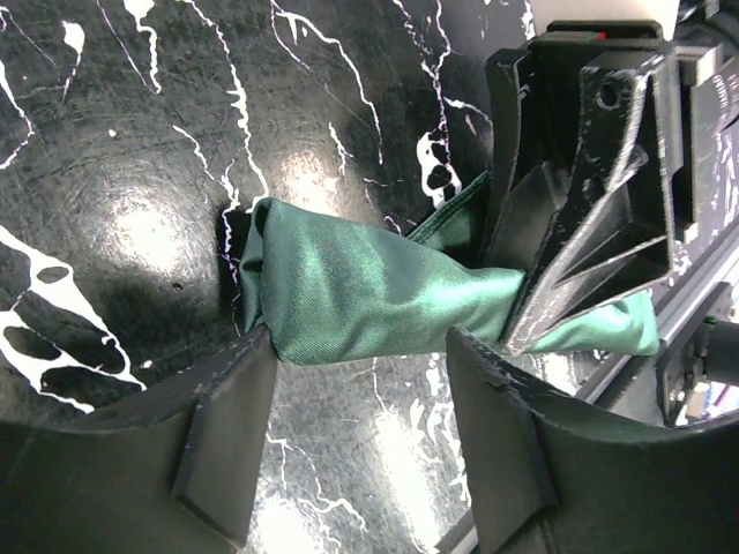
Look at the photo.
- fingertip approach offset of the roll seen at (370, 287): 0.011 meters
